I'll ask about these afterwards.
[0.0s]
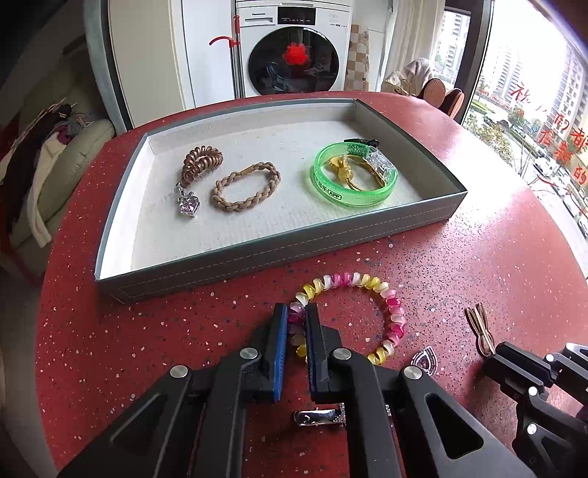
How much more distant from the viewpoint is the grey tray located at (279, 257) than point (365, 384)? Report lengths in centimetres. approximately 7.6 centimeters
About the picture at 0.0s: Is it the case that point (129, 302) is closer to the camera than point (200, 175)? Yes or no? yes
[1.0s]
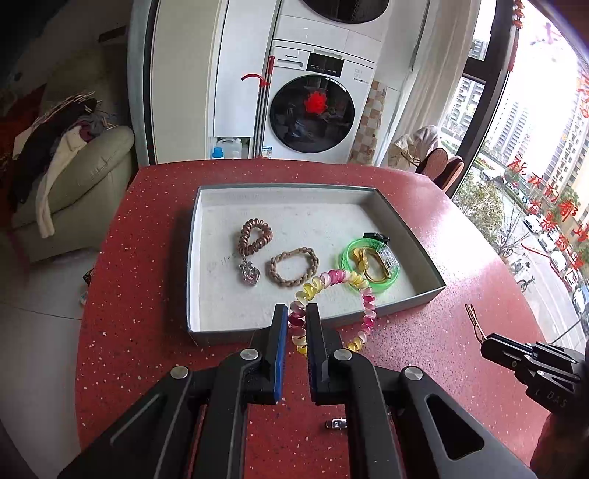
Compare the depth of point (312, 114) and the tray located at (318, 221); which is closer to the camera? the tray located at (318, 221)
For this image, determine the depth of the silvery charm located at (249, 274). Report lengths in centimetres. approximately 23.8 centimeters
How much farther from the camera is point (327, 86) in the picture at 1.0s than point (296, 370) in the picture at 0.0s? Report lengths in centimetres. 88.5 centimeters
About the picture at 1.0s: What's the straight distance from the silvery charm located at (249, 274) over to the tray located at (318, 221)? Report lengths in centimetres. approximately 14.0 centimeters
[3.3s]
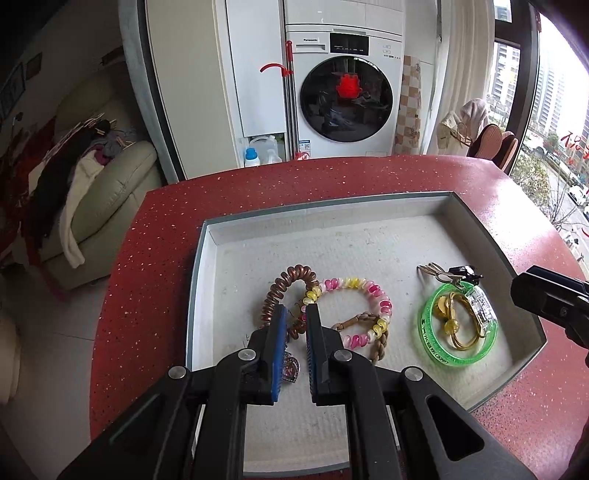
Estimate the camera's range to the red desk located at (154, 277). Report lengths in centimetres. approximately 21.4 centimeters
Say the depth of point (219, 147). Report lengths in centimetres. approximately 83.0 centimeters
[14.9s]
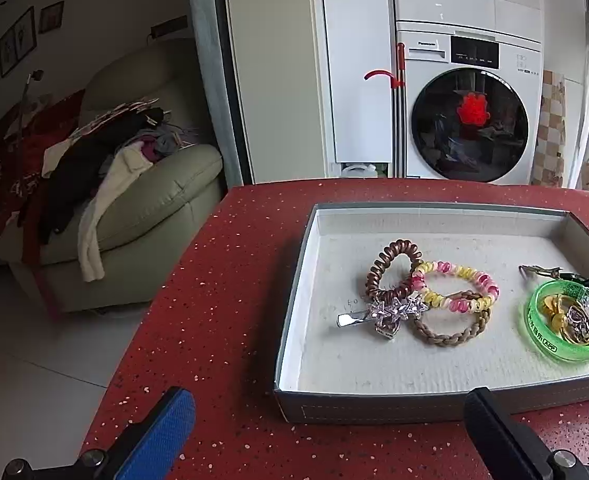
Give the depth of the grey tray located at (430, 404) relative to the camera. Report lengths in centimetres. approximately 13.5 centimeters
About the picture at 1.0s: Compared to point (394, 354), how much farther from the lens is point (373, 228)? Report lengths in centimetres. approximately 13.6 centimeters
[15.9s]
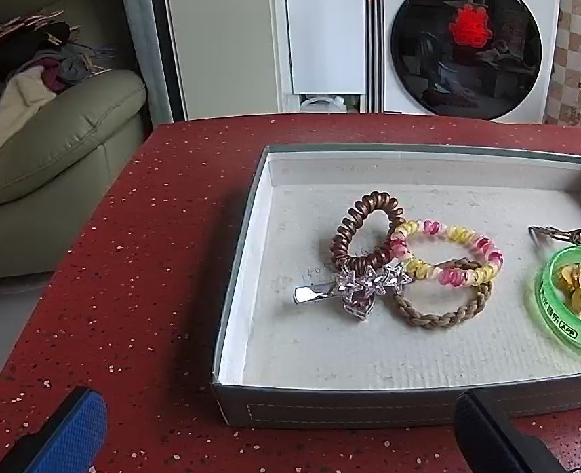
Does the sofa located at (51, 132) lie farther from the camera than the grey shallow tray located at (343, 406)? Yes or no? yes
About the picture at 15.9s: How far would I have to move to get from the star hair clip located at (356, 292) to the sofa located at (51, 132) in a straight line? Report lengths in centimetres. approximately 80.4 centimeters
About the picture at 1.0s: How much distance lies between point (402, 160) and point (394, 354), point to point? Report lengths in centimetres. approximately 110.7 centimeters
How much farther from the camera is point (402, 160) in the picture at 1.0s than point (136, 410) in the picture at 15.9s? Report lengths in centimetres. 85.0 centimeters
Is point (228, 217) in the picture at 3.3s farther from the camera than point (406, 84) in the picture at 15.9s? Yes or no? no
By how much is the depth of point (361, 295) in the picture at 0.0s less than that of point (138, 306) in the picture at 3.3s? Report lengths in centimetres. 5.3 centimeters
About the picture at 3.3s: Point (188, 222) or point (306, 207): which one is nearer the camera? point (306, 207)
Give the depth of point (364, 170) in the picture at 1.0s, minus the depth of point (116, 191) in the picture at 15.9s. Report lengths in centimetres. 14.3 centimeters
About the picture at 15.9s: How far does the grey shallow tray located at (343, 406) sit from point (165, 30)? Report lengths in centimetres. approximately 104.3 centimeters
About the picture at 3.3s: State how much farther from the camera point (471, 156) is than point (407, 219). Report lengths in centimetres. approximately 44.5 centimeters
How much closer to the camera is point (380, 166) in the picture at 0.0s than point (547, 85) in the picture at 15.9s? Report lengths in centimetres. 95.0 centimeters
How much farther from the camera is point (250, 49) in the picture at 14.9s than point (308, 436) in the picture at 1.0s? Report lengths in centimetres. 74.1 centimeters
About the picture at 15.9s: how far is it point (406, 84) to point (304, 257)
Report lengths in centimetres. approximately 113.9 centimeters
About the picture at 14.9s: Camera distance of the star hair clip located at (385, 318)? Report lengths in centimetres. approximately 21.0 centimeters
